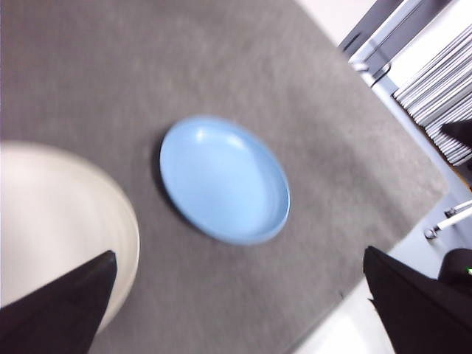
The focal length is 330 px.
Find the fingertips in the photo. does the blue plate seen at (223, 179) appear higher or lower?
The blue plate seen at (223, 179) is higher in the photo.
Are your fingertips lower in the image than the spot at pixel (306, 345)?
No.
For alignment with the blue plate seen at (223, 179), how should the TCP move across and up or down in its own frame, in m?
Shift 0.028 m left and 0.100 m down.
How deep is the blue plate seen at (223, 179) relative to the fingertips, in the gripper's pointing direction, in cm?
I'd say 34.3 cm.
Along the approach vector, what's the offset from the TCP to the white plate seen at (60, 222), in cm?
Close to 19.4 cm.
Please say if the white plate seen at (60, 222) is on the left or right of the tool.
Left, I think.
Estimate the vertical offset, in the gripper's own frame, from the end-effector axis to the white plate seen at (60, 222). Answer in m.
The gripper should go 0.088 m down.
